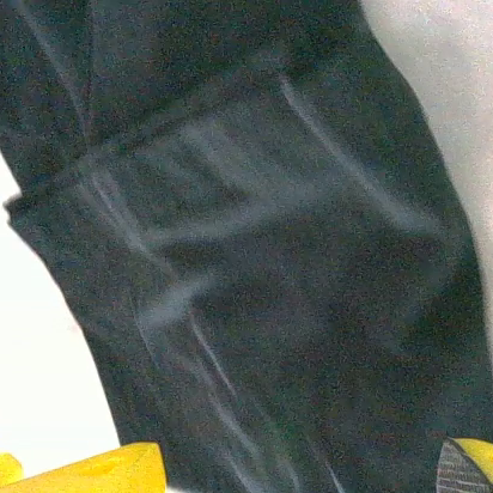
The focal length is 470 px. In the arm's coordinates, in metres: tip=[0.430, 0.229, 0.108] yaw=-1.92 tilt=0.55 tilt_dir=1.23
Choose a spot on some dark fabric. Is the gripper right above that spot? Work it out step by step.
Dark fabric: pixel (277, 389)
Going straight down, the gripper lands at: (426, 301)
Error right in the image ≈ -0.057 m
Error up in the image ≈ -0.056 m
Image right, in the arm's axes = (cos(yaw), sin(yaw)) = (cos(-1.92), sin(-1.92)) = (-0.342, -0.940)
Image up, in the arm's axes = (-sin(yaw), cos(yaw)) = (0.940, -0.342)
Move = error right × image right + error up × image up = -0.057 × (-0.342, -0.940) + (-0.056) × (0.940, -0.342) = (-0.033, 0.073) m
New position = tip + move = (0.430, 0.229) + (-0.033, 0.073) = (0.397, 0.302) m
Length of the move = √((-0.033)² + 0.073²) = 0.080 m
Lined up (within 0.02 m)? 0.080 ≥ 0.02, so no
